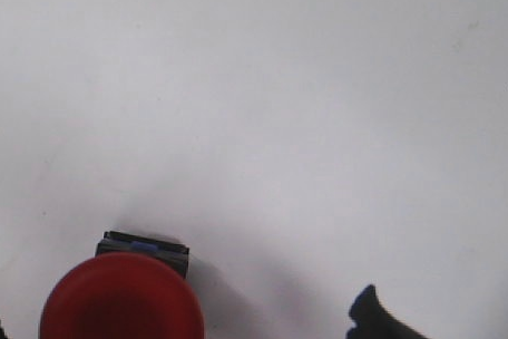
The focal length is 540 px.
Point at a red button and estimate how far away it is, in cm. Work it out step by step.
Pixel: (123, 319)
Opposite edges: (40, 334), (203, 334)
Apparent span = 203 - 40 = 163 px
Physical span: about 3.8 cm
Distance from the camera = focal length * physical span / apparent span = 540 * 3.8 / 163 = 12.6 cm
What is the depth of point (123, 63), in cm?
19.8
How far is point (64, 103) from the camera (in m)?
0.198
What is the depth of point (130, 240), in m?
0.184
